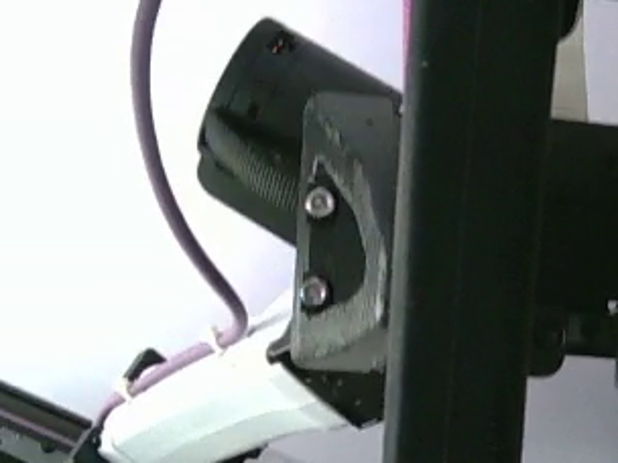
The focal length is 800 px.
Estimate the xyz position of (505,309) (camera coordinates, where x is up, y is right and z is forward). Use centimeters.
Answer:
(-0.7, 1.7, 6.6)

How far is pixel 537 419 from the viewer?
0.755 metres

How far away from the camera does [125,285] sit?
80.9 cm

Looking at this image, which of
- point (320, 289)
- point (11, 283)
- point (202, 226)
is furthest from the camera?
point (11, 283)

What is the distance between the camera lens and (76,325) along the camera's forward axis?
2.727ft

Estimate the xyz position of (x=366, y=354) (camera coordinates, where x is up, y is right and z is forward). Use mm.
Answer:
(-27, 13, 173)

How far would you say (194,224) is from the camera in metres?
0.777

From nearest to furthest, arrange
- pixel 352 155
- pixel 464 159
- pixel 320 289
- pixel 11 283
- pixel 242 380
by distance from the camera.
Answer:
pixel 464 159
pixel 352 155
pixel 320 289
pixel 242 380
pixel 11 283

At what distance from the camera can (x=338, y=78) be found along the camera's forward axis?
0.935 ft

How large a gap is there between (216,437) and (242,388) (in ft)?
0.172

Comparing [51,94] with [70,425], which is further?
[70,425]

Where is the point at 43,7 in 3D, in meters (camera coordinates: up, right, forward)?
(0.195, -0.228, 0.758)

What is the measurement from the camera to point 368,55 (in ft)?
2.342

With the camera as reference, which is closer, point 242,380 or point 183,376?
point 242,380

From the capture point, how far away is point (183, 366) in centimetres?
44.4

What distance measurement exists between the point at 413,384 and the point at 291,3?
683 millimetres

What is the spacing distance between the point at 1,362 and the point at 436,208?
2.839 ft

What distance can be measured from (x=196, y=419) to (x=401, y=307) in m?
0.381

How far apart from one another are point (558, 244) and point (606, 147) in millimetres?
28

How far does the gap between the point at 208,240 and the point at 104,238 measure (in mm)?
102

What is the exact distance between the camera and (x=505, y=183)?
0.211 feet

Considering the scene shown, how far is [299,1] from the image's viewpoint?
0.716m

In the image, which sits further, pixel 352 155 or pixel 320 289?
pixel 320 289
